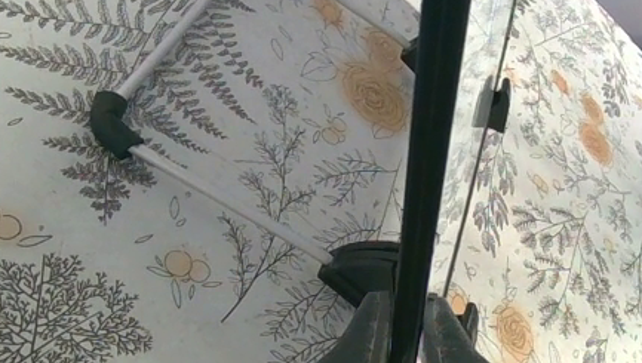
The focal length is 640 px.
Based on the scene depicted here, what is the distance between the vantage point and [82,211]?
22.5 centimetres

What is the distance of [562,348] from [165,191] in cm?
22.1

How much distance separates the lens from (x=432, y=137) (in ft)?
0.31

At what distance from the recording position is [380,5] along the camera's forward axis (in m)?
0.40

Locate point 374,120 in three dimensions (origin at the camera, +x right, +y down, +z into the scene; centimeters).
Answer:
(2.9, -3.1, 33.6)

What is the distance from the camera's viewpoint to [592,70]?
544 millimetres

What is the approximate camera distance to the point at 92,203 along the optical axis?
22.9cm

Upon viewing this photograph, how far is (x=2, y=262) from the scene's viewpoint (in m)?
0.20

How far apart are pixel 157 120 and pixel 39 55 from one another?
4.5cm

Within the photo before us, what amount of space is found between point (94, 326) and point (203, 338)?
35mm

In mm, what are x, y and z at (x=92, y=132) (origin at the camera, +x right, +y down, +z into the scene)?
(-78, -16, 240)

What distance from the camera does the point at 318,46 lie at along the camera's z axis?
0.34 metres

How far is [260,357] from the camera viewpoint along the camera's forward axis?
23.0 centimetres

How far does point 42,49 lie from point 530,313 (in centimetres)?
25.3

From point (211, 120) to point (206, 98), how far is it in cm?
1.1

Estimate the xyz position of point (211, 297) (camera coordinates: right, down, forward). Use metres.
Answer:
(-0.038, 0.042, 0.233)

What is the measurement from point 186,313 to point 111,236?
0.04 meters

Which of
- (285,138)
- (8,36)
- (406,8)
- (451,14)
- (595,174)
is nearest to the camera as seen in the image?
(451,14)

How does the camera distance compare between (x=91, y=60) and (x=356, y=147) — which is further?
(x=356, y=147)

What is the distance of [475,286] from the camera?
31.3cm

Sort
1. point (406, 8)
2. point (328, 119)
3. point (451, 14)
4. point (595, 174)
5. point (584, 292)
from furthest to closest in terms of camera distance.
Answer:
point (595, 174) → point (406, 8) → point (584, 292) → point (328, 119) → point (451, 14)

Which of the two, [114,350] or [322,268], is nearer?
[114,350]

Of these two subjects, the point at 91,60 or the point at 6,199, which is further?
the point at 91,60
